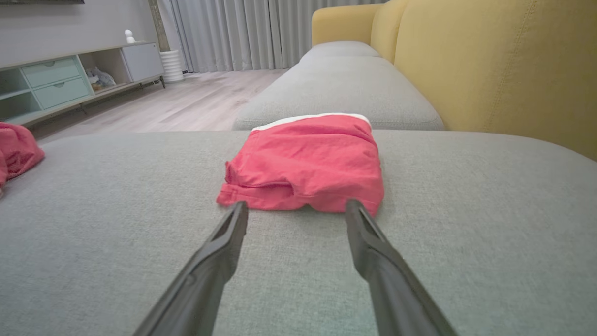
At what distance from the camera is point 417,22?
1064 millimetres

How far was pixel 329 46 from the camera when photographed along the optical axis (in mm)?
2215

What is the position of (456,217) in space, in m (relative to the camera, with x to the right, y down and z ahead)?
(0.146, 0.046, 0.223)

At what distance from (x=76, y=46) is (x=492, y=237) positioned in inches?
124.63

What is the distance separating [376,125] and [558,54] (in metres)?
0.343

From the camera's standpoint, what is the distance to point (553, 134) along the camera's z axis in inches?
19.56

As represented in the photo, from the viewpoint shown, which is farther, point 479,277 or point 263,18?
point 263,18

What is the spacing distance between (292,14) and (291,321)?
3738mm

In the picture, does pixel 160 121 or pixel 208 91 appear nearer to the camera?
pixel 160 121

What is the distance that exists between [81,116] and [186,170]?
2.558m

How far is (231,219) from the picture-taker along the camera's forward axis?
0.094 m

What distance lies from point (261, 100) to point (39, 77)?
1953 mm

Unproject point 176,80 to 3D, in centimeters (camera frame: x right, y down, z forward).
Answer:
(-155.5, -111.6, 313.8)

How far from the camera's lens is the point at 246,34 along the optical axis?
343.9 cm

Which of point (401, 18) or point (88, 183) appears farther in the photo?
point (401, 18)

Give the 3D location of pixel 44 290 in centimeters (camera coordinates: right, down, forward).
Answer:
(-21.2, 10.1, 18.0)

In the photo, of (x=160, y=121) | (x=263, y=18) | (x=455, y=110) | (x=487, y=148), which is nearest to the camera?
(x=487, y=148)

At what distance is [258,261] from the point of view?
0.192 meters

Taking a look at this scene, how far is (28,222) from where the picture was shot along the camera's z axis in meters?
0.248

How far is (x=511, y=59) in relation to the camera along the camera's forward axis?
1.569ft

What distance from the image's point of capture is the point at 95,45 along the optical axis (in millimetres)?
2351

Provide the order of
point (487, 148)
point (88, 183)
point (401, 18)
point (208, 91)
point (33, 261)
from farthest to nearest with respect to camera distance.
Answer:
1. point (208, 91)
2. point (401, 18)
3. point (487, 148)
4. point (88, 183)
5. point (33, 261)

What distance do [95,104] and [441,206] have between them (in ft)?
10.362
